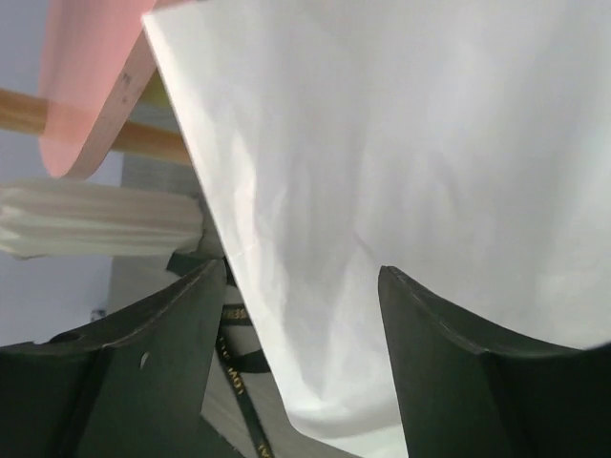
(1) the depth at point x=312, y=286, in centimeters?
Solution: 21.8
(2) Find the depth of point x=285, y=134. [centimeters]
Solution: 19.6
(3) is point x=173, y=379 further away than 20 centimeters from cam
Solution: No
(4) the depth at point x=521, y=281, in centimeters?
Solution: 22.7
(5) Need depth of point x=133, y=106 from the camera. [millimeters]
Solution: 206
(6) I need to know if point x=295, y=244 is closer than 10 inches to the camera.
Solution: Yes
